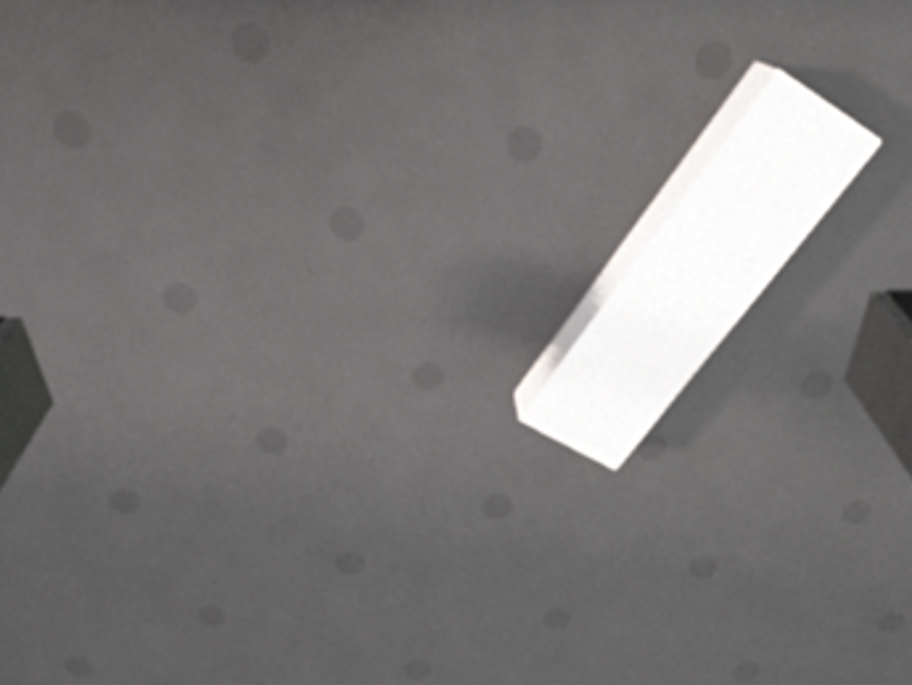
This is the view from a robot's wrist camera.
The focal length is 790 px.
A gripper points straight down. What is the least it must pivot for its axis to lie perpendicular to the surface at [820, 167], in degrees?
0°.

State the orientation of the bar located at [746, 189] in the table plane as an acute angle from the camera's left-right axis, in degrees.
58°.

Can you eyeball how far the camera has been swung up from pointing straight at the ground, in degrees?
27°.

